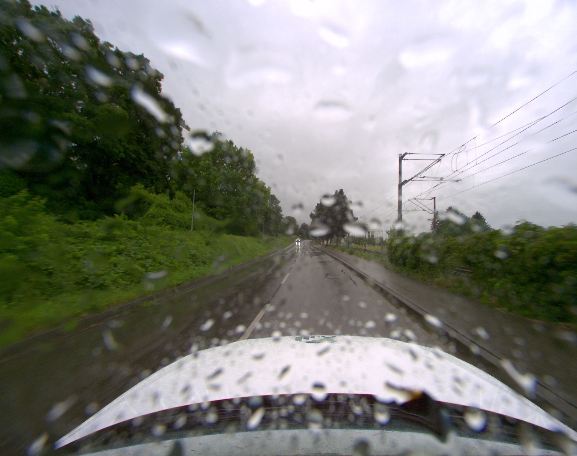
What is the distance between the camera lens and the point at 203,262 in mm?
12865

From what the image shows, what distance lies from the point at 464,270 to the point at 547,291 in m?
3.12

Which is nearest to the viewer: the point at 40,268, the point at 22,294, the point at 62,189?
the point at 22,294

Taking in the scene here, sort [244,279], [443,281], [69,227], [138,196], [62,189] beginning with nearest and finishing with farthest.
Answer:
1. [443,281]
2. [69,227]
3. [244,279]
4. [62,189]
5. [138,196]

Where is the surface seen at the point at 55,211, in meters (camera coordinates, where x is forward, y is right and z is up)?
(14.33, -11.90, 0.80)

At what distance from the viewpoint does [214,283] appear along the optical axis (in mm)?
12046

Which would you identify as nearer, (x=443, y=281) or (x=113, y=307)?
(x=113, y=307)

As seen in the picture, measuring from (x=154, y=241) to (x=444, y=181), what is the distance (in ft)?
54.0

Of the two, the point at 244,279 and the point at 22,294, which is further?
the point at 244,279

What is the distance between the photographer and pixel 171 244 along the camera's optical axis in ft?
36.1

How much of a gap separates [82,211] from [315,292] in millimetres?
15320

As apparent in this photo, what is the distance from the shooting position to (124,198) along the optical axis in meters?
20.2

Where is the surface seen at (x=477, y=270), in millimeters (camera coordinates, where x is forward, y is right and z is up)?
(5817, 4709, -1031)

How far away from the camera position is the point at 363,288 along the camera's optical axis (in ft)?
25.6

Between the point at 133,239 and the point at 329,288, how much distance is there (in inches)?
300

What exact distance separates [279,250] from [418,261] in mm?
33699

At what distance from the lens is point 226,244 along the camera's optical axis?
18789 millimetres

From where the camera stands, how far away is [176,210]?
27881 millimetres

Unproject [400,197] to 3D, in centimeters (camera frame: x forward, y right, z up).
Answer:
(1531, 709, 192)

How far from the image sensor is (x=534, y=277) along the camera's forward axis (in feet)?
13.4

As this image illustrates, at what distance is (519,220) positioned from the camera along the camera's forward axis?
15.4 ft

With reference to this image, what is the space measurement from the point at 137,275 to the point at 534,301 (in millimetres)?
9570

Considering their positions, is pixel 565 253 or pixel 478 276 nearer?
pixel 565 253
